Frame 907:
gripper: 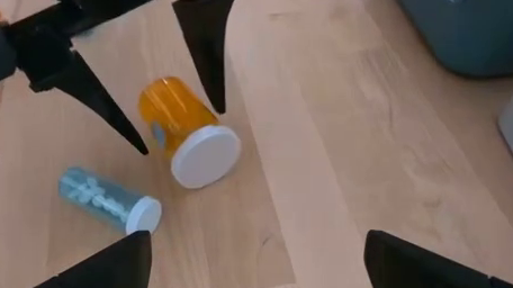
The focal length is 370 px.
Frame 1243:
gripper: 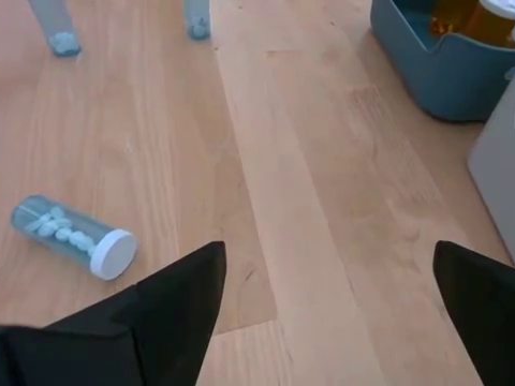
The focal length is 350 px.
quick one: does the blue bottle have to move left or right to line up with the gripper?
Right.
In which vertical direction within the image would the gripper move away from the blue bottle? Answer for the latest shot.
Down.
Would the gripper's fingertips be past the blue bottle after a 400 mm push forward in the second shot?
Yep.
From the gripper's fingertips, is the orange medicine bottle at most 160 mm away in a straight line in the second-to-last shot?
Yep.
